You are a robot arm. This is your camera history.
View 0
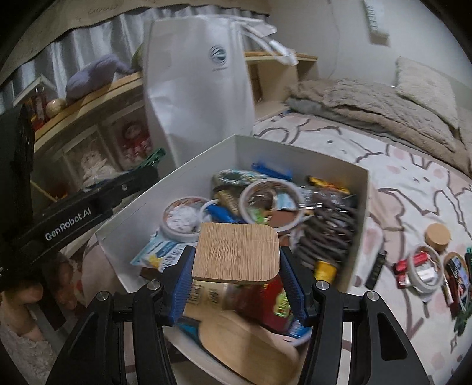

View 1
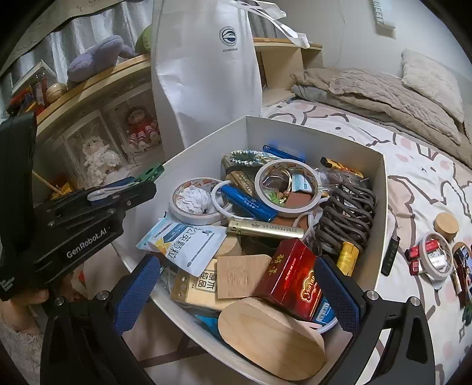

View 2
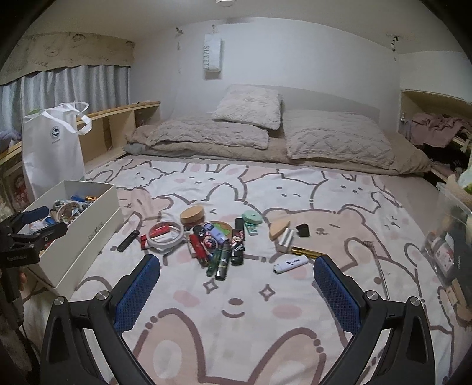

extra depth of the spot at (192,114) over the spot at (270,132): 9.4 inches
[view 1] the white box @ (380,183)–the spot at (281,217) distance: 5.8 inches
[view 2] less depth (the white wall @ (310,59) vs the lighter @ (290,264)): The lighter
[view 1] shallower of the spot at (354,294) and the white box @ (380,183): The spot at (354,294)
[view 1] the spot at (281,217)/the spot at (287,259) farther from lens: The spot at (281,217)
